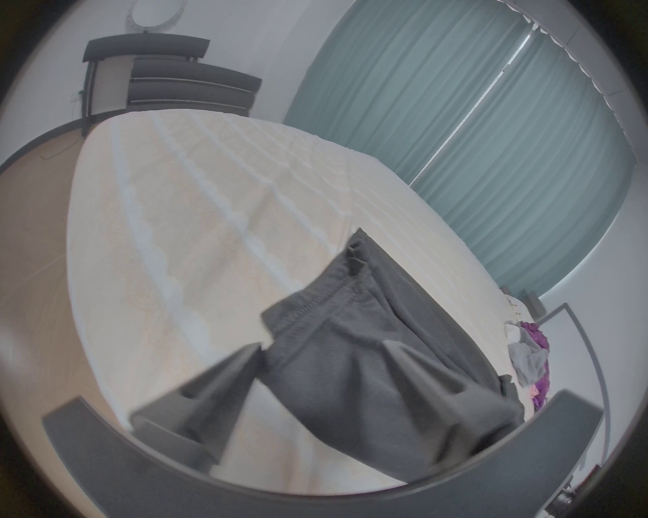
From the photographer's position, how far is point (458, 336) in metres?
0.21

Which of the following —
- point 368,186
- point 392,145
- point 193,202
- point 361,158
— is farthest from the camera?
point 392,145

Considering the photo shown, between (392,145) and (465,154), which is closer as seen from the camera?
(465,154)

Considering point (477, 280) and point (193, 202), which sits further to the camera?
point (477, 280)

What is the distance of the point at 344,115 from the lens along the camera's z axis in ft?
4.69

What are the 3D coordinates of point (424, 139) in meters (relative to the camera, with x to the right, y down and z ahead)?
(0.836, -0.991, 1.155)

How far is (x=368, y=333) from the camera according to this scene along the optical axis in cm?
13.6

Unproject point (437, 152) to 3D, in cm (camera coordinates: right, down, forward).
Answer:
(93.9, -87.6, 113.8)

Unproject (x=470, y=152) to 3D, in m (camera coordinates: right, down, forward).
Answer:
(1.166, -0.840, 0.990)

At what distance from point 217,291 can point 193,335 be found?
3.3cm

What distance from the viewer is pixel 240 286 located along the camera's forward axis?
0.384 feet

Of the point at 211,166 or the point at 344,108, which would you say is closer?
the point at 211,166

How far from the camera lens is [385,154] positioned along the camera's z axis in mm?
1378

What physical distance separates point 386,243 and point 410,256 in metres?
0.07

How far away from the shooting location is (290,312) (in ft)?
0.41

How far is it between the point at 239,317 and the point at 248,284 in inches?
1.02

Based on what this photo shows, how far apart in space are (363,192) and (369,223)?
5.45 inches

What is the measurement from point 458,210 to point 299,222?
1586mm

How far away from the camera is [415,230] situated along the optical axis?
0.43 m

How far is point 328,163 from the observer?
16.07 inches

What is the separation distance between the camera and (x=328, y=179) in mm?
325

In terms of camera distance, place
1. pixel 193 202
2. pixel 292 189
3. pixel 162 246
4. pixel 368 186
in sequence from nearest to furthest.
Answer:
pixel 162 246, pixel 193 202, pixel 292 189, pixel 368 186

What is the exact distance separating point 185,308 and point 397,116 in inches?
71.93
